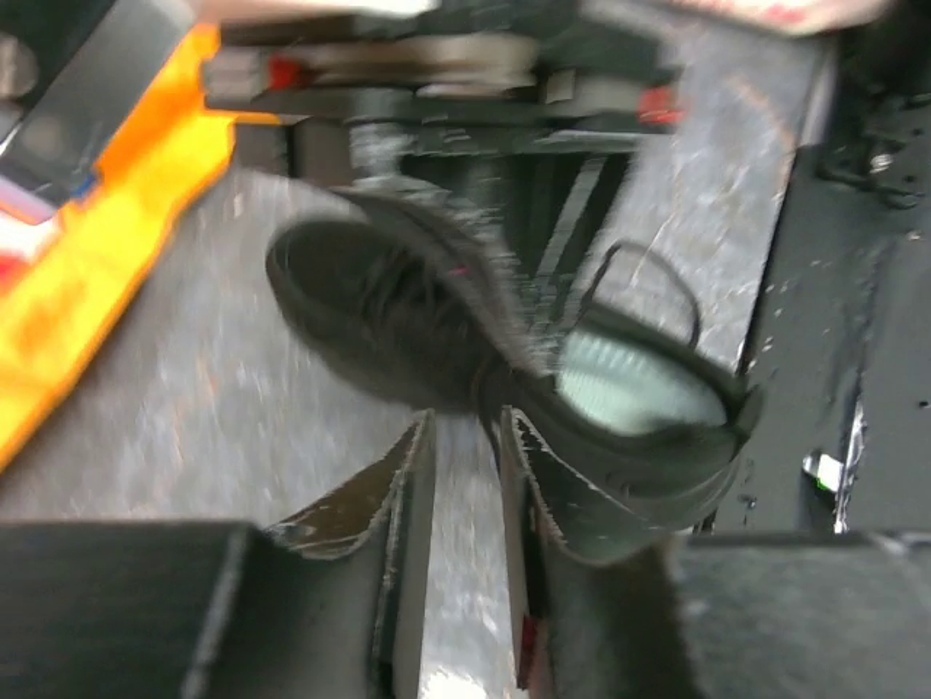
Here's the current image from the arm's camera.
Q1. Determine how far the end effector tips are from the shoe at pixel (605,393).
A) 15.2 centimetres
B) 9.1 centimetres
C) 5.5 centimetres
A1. A

